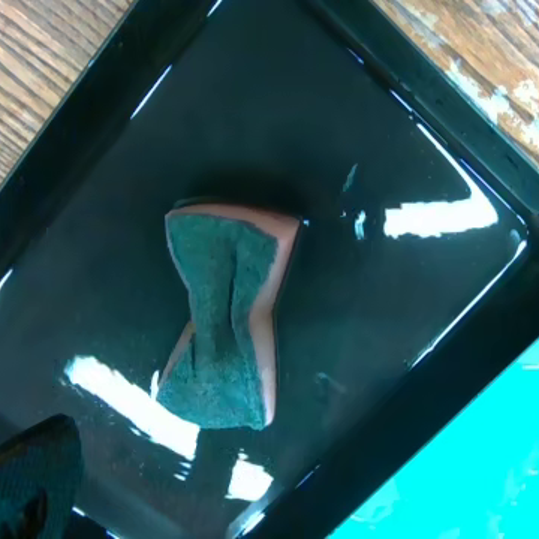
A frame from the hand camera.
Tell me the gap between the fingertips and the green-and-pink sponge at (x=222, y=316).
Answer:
about 0.110 m
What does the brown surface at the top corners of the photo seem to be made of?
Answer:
It seems to be made of wood.
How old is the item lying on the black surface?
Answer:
The photo does not show how old it is, so I cannot tell.
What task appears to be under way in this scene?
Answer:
Possibly picking up or wiping with a sponge
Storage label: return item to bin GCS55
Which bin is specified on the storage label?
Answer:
GCS55
